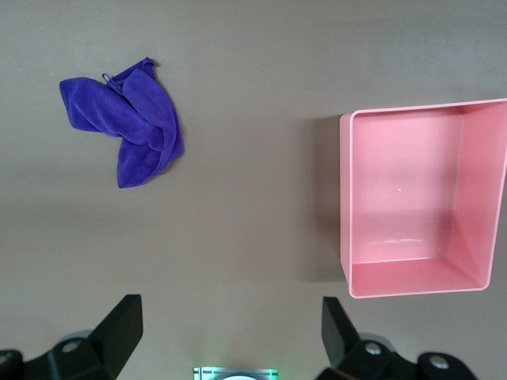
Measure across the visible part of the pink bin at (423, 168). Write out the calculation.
Real span ≈ 33.0 cm
Edges: (423, 106), (424, 293)
Apparent span = √((424 - 423)² + (293 - 106)²) = 187 px
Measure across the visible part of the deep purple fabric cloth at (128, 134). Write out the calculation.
Real span ≈ 19.0 cm
Edges: (110, 78), (144, 182)
Apparent span = √((144 - 110)² + (182 - 78)²) = 109 px
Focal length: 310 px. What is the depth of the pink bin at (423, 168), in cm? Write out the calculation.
Distance from the camera = focal length · real span / apparent span = 310 · 33.0 / 187 = 54.7 cm
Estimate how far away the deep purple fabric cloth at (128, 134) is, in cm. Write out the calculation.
Distance from the camera = focal length · real span / apparent span = 310 · 19.0 / 109 = 54.0 cm
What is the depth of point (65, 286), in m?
0.655
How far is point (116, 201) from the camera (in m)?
0.600
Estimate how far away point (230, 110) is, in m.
0.550
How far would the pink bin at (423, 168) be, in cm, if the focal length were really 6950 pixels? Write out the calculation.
Distance from the camera = focal length · real span / apparent span = 6950 · 33.0 / 187 = 1226.5 cm
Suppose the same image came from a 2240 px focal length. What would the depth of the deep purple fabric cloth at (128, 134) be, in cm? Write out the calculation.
Distance from the camera = focal length · real span / apparent span = 2240 · 19.0 / 109 = 390.5 cm
